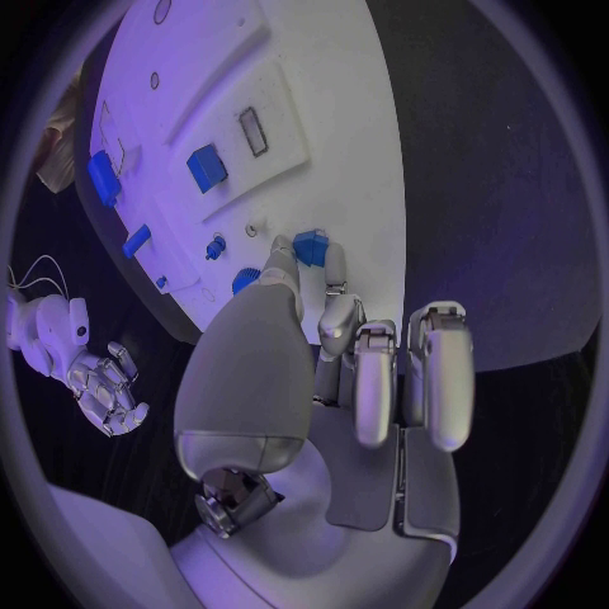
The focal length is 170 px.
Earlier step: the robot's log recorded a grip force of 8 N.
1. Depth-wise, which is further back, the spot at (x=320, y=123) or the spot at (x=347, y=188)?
That's the spot at (x=347, y=188).
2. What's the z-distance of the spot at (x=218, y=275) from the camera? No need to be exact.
About 19 centimetres from the camera.
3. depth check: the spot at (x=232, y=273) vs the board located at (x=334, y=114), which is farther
The spot at (x=232, y=273) is the more distant one.
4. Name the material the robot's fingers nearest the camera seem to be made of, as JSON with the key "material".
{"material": "metal"}
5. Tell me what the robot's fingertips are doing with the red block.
The block there is blue, not red.
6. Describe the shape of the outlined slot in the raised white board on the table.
The slot is a narrow rectangle.
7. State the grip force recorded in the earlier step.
The recorded grip force was 8 N.
